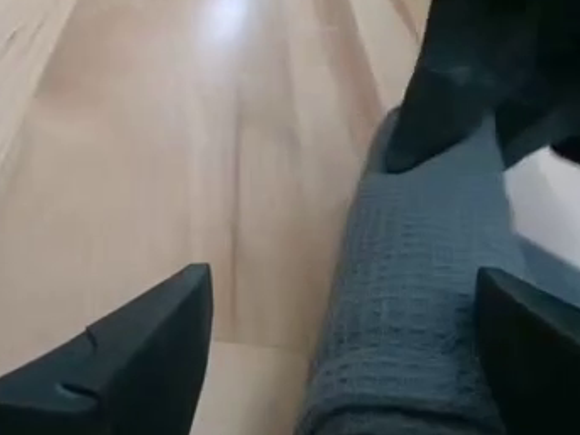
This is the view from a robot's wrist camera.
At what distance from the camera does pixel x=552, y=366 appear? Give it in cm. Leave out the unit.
8.0
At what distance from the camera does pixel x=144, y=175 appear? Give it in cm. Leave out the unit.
17.0
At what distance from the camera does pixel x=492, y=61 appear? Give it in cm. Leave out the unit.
16.9
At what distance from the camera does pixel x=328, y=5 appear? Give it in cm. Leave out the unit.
30.9
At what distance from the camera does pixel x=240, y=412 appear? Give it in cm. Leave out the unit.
13.4
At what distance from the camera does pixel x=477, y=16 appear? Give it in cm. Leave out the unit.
17.1
